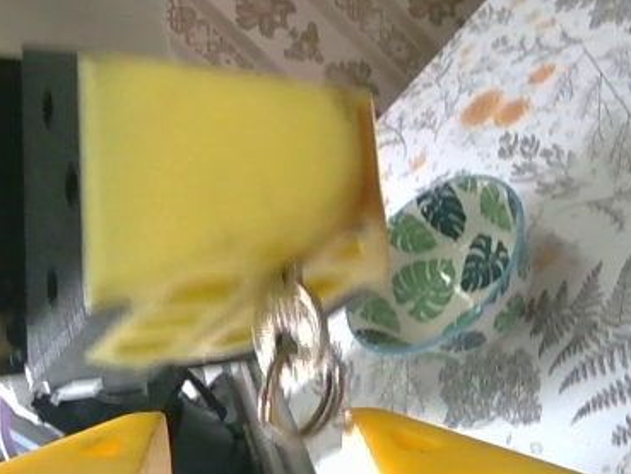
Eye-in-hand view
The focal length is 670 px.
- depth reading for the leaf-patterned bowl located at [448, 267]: 43.9 cm
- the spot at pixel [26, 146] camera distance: 11.2 cm
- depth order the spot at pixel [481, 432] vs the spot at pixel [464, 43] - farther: the spot at pixel [464, 43]
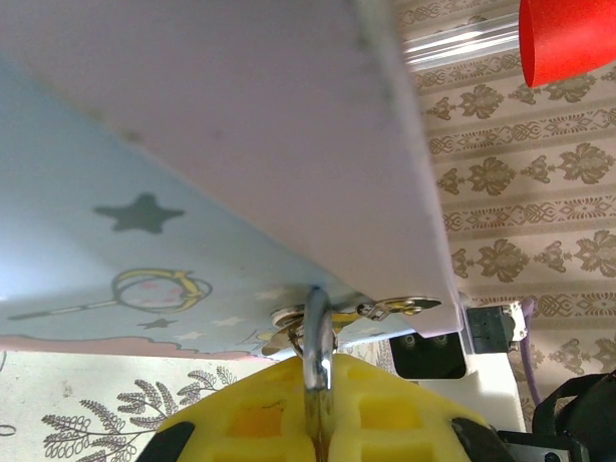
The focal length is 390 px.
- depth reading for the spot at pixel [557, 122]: 61.6 cm
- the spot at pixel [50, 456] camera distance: 9.7 cm
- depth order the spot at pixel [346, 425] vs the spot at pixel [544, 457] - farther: the spot at pixel [544, 457]
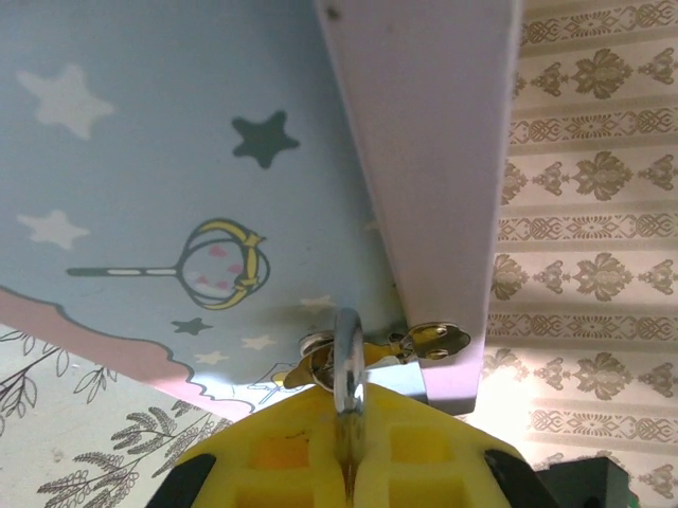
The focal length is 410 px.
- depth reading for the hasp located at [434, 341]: 8.2 cm
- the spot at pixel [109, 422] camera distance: 12.2 cm
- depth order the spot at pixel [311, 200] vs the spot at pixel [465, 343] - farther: the spot at pixel [465, 343]
